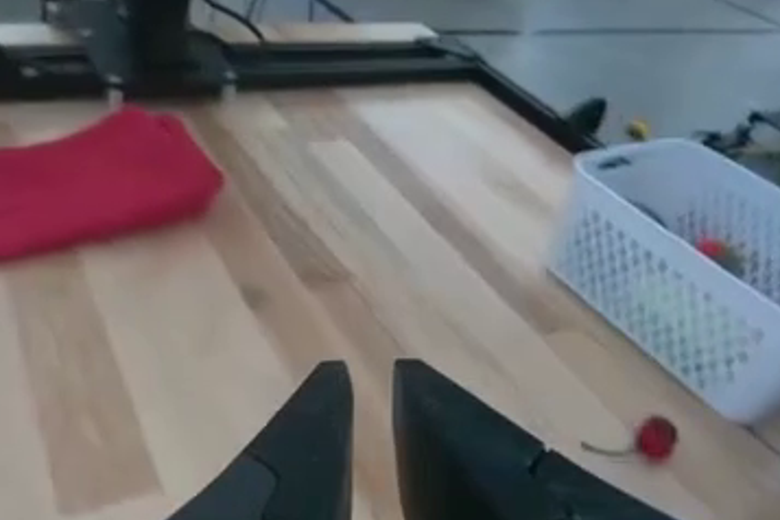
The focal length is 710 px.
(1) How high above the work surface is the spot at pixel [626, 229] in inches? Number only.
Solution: 2.6
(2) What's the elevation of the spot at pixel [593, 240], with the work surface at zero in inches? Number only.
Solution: 1.8
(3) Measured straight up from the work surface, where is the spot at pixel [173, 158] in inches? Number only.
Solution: 1.2
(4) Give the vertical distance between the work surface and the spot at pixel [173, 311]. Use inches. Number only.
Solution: 0.0
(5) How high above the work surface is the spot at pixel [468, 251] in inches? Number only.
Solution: 0.0
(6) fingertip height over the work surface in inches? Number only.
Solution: 8.4
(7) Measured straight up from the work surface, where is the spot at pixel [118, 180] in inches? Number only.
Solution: 0.8
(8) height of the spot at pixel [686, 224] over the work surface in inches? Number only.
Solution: 1.0
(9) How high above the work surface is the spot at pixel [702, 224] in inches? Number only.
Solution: 1.2
